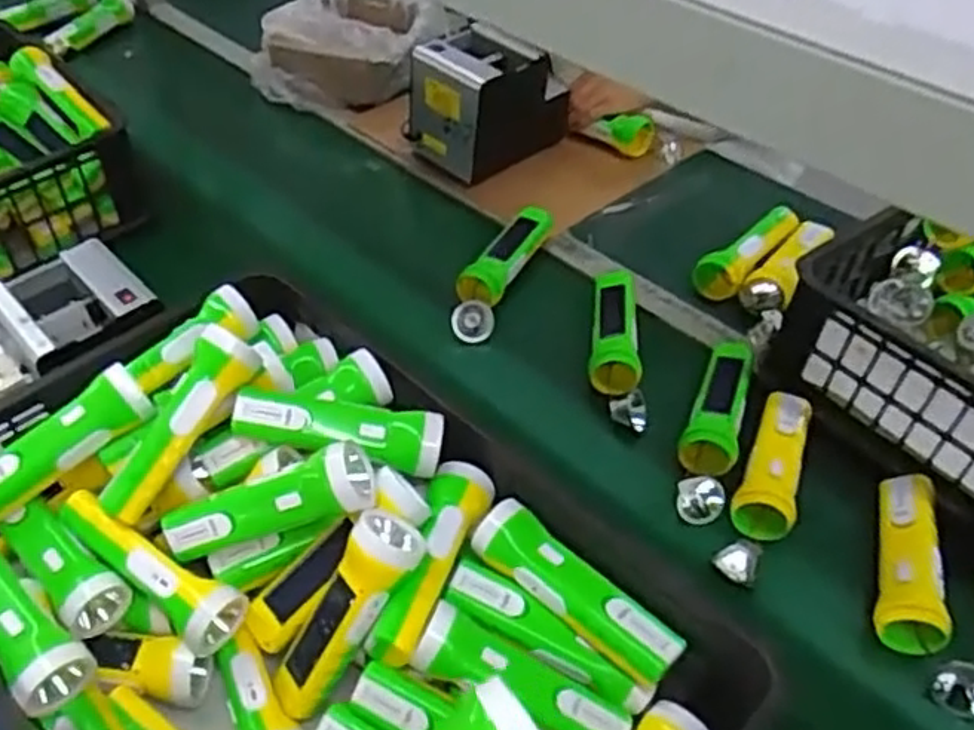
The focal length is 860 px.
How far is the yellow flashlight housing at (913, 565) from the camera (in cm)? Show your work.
Endpoints: (893, 476), (917, 656)
Real span ≈ 15.9 cm
Span in the image = √((917 - 893)² + (656 - 476)²) = 182 px
Depth = focal length × real span / span in the image = 860 × 15.9 / 182 = 75.1 cm
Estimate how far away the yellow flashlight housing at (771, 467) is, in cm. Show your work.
Endpoints: (783, 392), (760, 542)
Real span ≈ 14.5 cm
Span in the image = √((783 - 760)² + (542 - 392)²) = 152 px
Depth = focal length × real span / span in the image = 860 × 14.5 / 152 = 82.0 cm
